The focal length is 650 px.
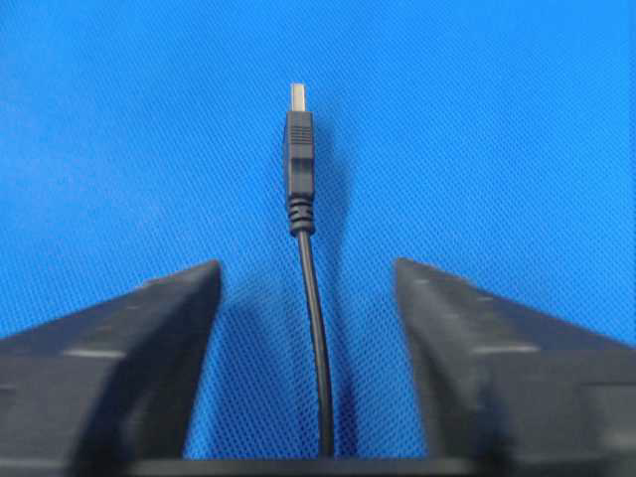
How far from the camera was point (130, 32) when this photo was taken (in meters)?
0.214

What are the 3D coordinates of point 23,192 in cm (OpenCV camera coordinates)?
(-8.4, -1.6, 18.6)

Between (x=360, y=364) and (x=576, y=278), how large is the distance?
6.1cm

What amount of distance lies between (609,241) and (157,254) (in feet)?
0.399

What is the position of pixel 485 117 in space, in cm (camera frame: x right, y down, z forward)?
(5.1, -3.9, 19.1)

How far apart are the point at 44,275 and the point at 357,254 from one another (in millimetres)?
85

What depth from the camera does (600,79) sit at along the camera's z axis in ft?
0.637

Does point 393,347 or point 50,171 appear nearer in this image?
point 393,347

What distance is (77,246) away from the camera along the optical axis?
0.586ft

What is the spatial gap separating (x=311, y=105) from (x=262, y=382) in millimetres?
85

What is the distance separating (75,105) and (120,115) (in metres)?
0.015

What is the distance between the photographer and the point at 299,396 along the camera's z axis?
15.7 centimetres

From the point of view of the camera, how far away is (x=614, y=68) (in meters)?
0.195

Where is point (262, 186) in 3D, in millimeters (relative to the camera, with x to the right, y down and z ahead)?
(-15, -18, 185)

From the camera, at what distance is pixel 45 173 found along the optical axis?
18.9cm

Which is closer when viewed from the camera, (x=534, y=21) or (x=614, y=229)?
(x=614, y=229)

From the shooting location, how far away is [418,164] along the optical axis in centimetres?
18.6

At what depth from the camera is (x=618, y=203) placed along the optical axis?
17.7cm

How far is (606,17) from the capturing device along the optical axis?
0.203 m

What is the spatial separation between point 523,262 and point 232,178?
0.084m

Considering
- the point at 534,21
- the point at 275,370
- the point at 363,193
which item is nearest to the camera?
the point at 275,370

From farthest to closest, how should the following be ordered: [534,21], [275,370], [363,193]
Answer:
1. [534,21]
2. [363,193]
3. [275,370]

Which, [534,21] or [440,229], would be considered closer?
[440,229]
